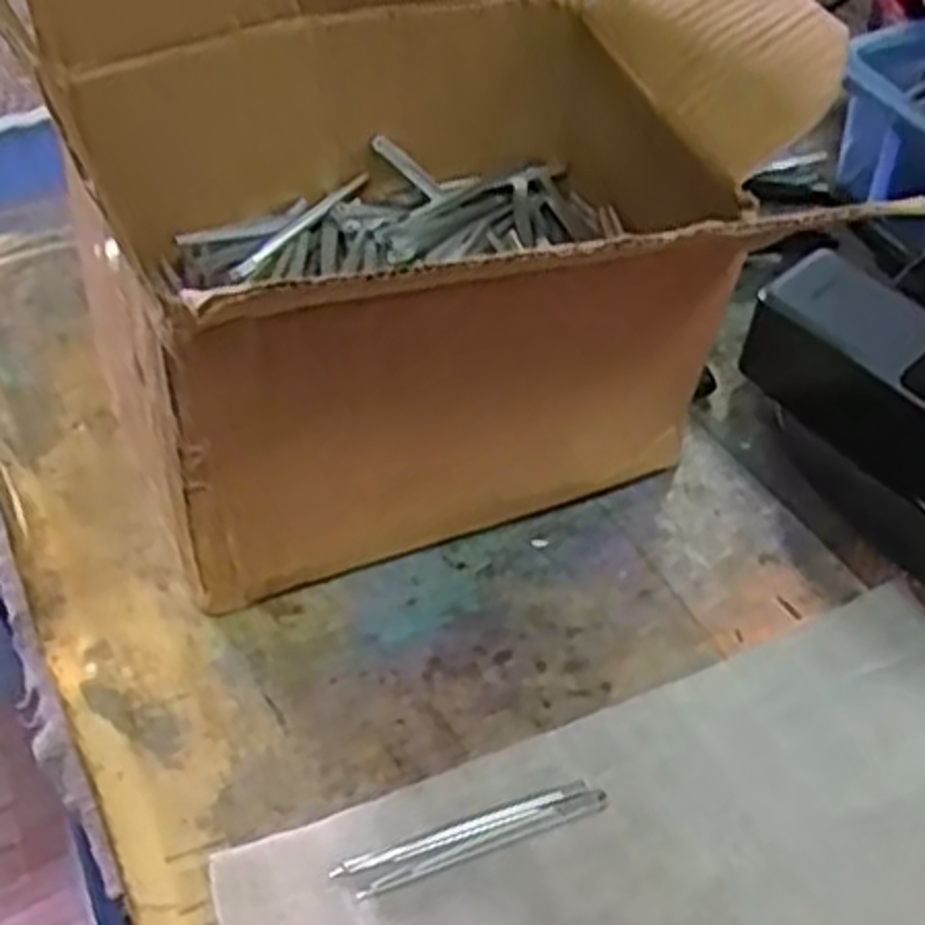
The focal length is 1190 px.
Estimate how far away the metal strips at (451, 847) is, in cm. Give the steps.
Endpoints: (344, 884), (604, 791)
Actual size: about 9.7 cm
Size in the image = sqrt((604 - 344)^2 + (884 - 791)^2) = 276 px
Depth = focal length * actual size / size in the image = 1190 * 9.7 / 276 = 41.8 cm
